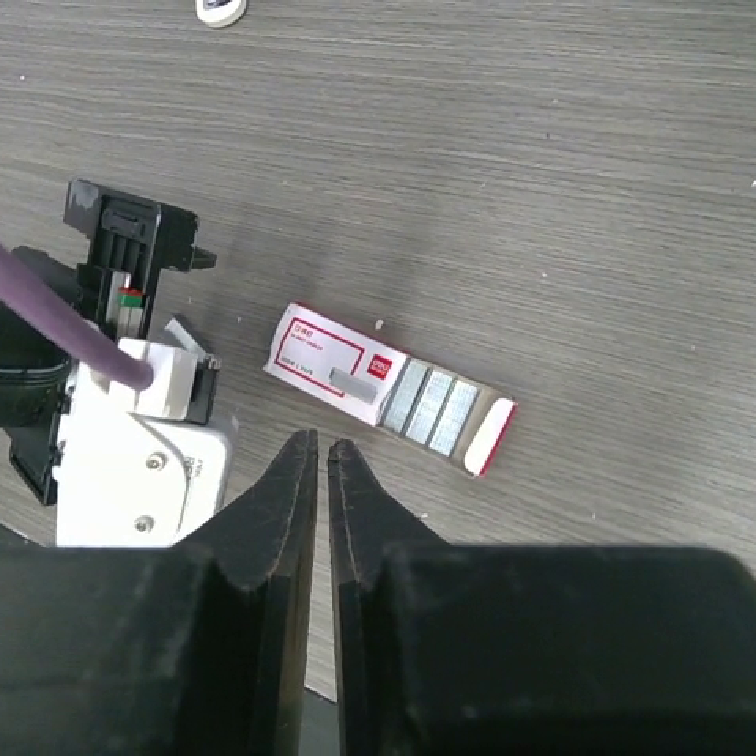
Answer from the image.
How big is the sideways gap from the hand to the box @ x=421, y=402, and which way (millimeters)?
Answer:
Right: 45 mm.
How much does the wrist need to advance for the fingertips to be even with the box (millimeters)?
Answer:
98 mm.
